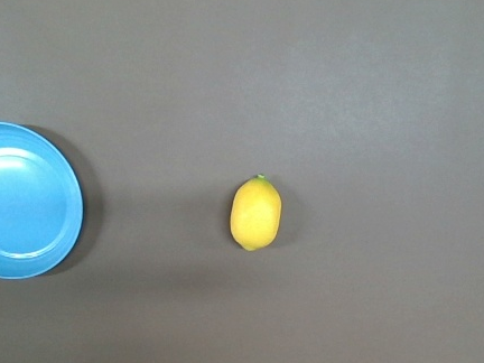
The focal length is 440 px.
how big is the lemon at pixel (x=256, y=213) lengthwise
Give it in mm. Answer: 93 mm
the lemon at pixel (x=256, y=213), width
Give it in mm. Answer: 56 mm
